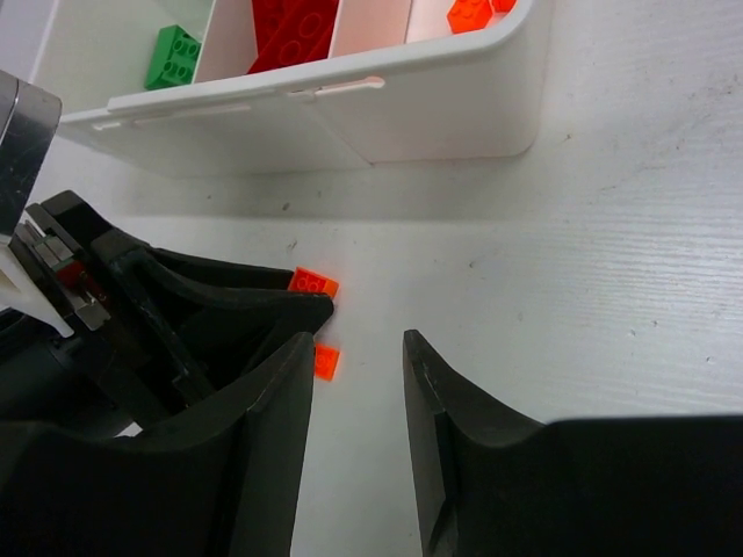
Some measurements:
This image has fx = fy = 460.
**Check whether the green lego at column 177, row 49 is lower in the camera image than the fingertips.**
no

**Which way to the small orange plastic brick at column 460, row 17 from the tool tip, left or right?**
right

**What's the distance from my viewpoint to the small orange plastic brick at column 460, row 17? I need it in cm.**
23.0

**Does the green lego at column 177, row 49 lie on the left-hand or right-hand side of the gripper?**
left

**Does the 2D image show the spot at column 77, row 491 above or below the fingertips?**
below

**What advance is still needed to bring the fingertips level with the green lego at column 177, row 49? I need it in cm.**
24.1

